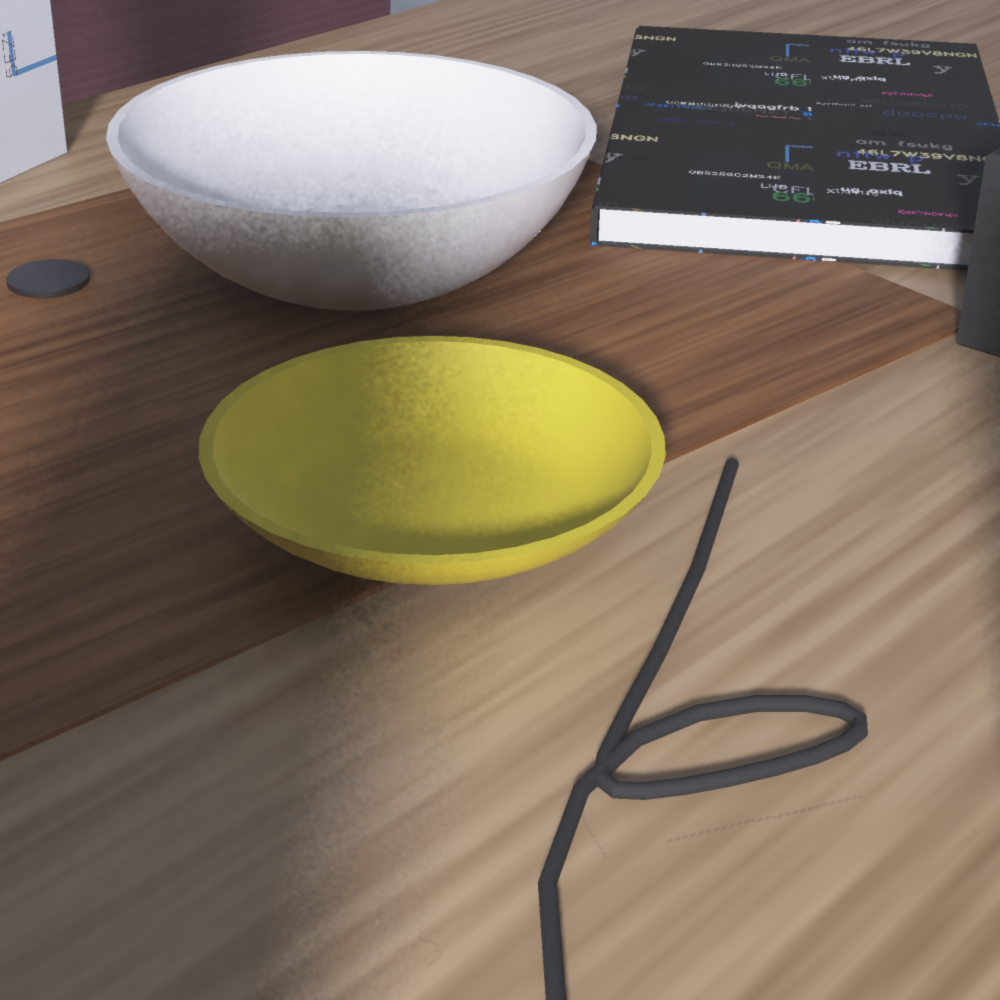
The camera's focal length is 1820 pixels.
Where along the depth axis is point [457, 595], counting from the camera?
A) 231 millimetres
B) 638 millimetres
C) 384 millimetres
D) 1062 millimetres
C
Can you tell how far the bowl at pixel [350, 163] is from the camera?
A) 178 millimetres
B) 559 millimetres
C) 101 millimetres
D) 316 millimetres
B
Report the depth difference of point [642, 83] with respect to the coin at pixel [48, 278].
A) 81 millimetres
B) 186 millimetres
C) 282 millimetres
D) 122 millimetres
D
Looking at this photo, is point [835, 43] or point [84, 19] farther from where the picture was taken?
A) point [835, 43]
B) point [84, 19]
B
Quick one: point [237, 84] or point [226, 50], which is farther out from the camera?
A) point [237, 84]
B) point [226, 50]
B
